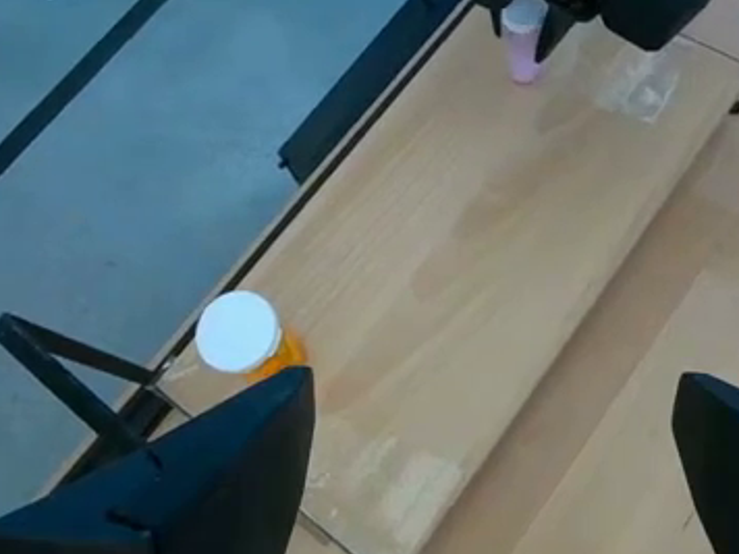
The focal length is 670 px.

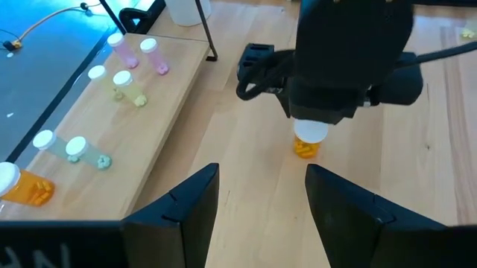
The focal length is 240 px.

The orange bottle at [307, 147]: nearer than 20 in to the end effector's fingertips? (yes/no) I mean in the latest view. Yes.
